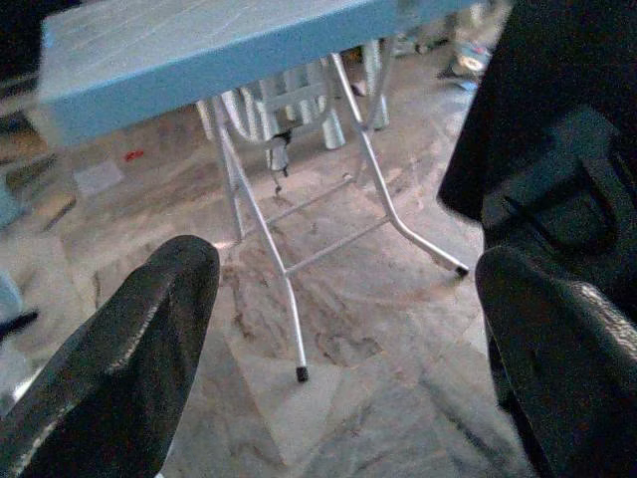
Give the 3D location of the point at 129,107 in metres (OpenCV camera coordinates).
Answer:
(-0.167, -0.115, 0.354)

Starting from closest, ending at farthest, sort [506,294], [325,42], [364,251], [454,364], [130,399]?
[130,399] → [506,294] → [325,42] → [454,364] → [364,251]

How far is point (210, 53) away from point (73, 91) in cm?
11.8

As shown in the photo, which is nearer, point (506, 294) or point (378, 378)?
point (506, 294)

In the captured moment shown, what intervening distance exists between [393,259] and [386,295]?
0.437 feet

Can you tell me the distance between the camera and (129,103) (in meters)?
0.352

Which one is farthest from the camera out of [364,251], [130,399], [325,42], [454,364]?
[364,251]

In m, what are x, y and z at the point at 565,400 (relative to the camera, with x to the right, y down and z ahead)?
(0.042, 0.028, 0.069)

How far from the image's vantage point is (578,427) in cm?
6.6

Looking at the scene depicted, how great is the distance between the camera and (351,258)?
47.22 inches

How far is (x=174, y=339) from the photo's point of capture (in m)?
0.072

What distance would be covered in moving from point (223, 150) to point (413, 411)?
674 millimetres

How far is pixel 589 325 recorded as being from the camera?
2.52 inches

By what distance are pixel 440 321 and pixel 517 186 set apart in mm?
697

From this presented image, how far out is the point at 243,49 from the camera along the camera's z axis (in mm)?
374

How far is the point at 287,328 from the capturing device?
1.052 meters

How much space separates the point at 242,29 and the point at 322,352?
0.767 meters

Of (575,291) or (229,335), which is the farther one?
(229,335)

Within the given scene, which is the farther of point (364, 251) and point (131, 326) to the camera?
point (364, 251)

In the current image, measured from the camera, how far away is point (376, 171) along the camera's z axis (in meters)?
1.030

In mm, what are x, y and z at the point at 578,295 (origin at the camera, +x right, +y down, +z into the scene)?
(45, 10, 69)

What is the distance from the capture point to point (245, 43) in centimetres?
37.1

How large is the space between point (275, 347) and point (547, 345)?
38.96 inches
